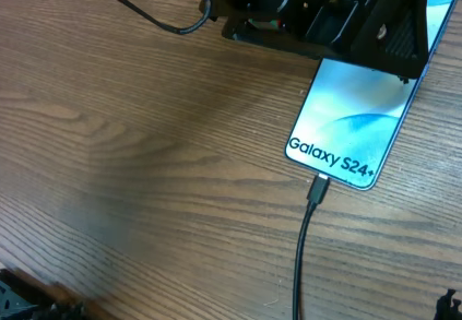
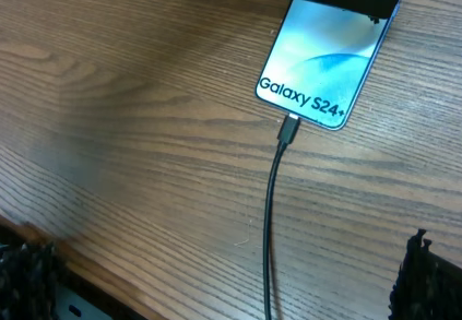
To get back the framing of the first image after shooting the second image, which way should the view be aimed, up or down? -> up
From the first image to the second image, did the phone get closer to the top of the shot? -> yes
